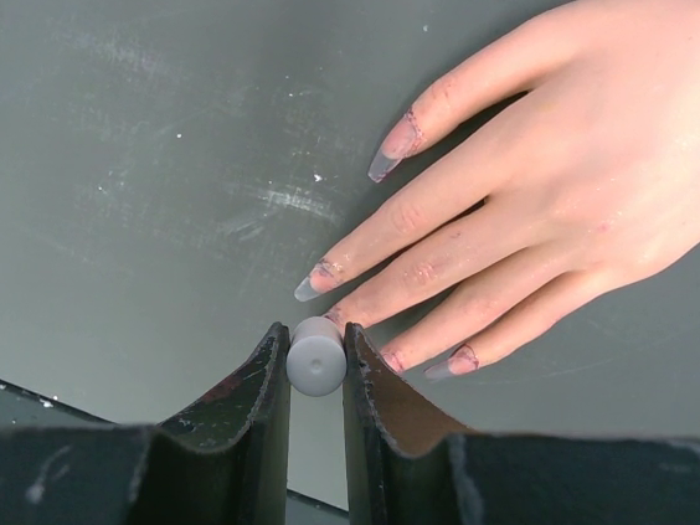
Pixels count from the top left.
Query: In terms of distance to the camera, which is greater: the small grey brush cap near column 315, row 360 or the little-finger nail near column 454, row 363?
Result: little-finger nail
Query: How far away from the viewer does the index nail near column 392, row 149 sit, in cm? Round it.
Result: 17
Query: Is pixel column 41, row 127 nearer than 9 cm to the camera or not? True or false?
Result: false
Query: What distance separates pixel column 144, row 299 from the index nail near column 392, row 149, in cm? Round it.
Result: 12
